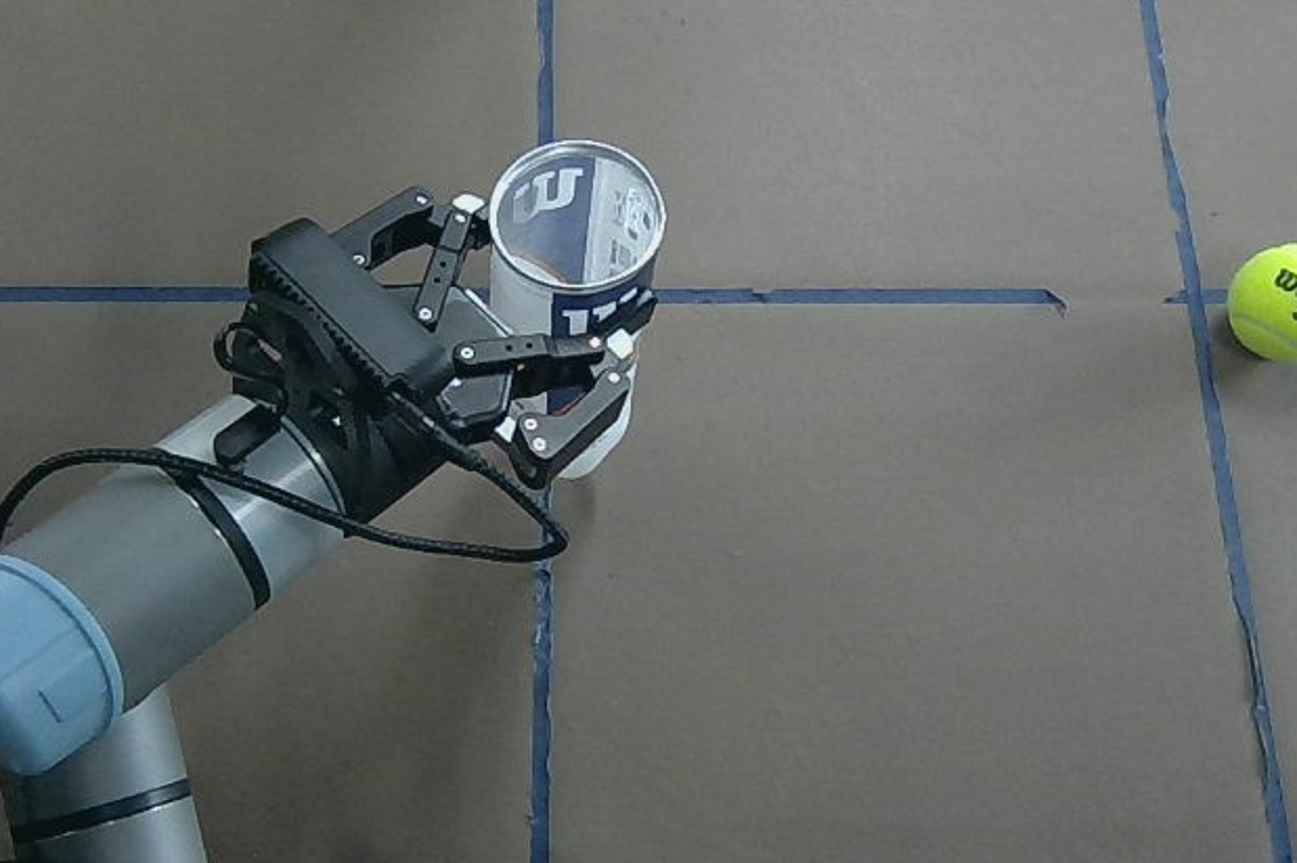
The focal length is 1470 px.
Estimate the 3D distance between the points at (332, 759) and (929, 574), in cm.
35.0
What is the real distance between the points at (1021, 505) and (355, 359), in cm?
48.1
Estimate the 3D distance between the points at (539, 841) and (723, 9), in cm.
55.4
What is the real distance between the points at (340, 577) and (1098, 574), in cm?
43.3
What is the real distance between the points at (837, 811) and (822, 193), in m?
0.386
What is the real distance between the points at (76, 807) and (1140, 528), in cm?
59.7
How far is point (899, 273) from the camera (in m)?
0.903
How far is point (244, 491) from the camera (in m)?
0.547
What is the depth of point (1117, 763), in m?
0.798
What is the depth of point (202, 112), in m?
0.939
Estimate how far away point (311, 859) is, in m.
0.778
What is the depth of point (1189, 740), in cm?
80.2
